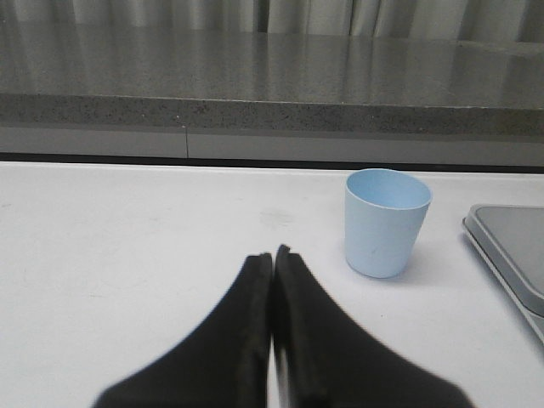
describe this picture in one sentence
Black gripper fingers reach over a white tabletop with a light blue cup and a grey, rounded-corner object at the right edge, with a dark speckled ledge behind.

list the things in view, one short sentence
A light blue cup, part of a grey tray-like object, a white table, a dark speckled ledge and black gripper fingers.

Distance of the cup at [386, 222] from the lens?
348 millimetres.

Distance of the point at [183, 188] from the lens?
522 millimetres.

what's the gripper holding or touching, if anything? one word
Nothing

